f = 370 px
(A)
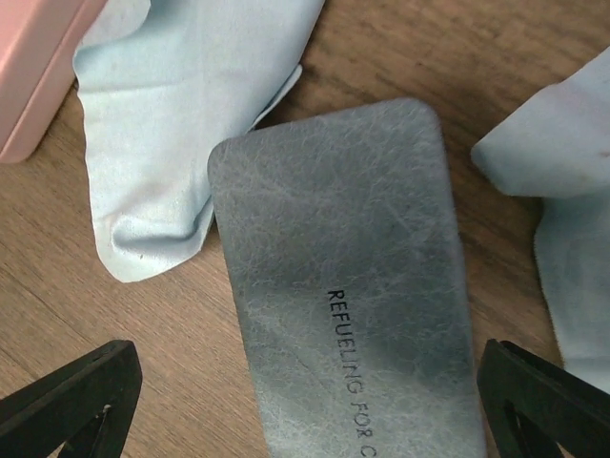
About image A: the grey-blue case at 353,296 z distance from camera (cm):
10.2
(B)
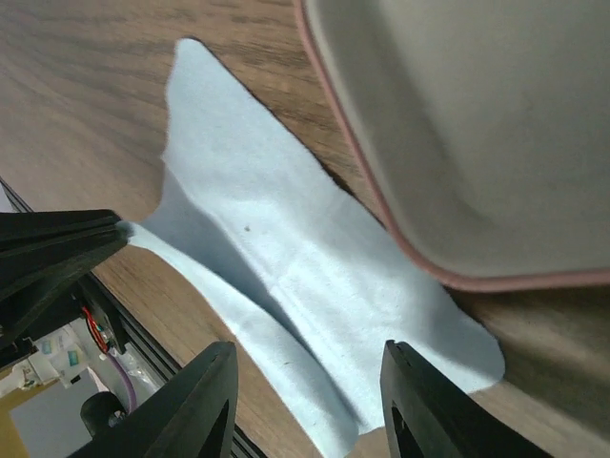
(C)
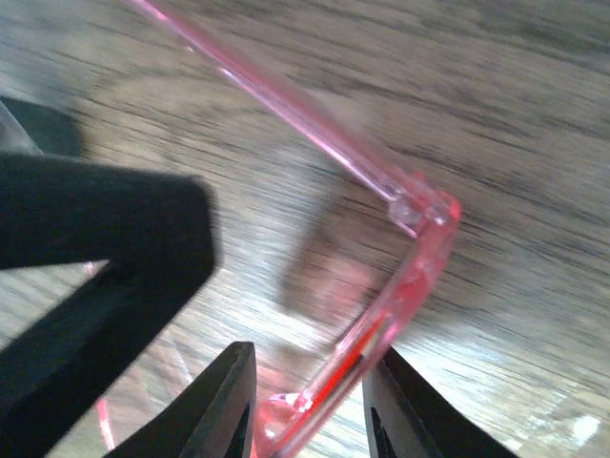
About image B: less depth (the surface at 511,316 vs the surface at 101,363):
surface at 511,316
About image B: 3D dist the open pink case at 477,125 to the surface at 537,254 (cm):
2.5
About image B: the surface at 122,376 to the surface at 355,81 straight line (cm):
48.0
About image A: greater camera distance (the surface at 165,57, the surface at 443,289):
surface at 165,57
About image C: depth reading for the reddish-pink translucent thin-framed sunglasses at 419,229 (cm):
8.7
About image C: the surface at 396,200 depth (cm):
8.6
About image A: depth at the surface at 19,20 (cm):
12.3
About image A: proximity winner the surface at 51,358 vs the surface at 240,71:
surface at 240,71
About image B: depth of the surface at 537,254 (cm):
6.0
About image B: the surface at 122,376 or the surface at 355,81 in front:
surface at 355,81
